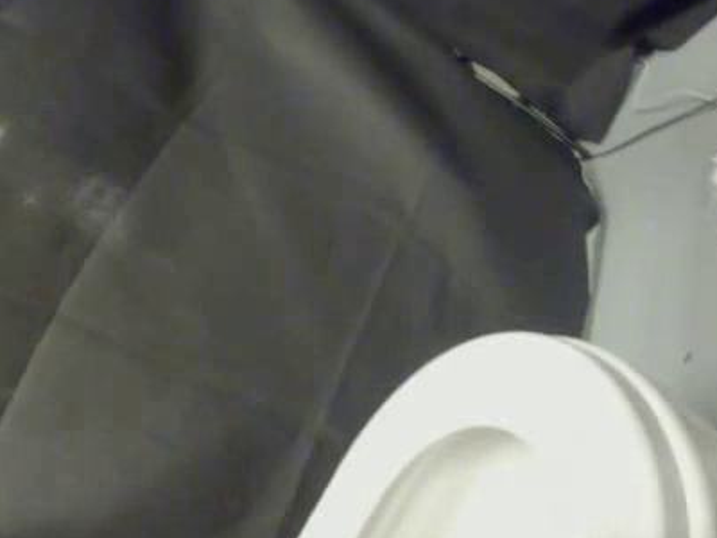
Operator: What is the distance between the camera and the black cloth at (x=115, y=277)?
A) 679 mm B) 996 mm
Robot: A
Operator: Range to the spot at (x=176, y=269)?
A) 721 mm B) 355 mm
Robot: A
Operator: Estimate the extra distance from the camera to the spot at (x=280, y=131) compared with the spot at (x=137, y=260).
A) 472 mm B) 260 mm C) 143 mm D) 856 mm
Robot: C
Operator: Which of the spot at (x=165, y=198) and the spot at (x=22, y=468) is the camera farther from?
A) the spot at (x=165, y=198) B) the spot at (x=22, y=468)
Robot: A
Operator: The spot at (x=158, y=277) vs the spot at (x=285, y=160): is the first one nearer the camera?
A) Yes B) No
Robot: A
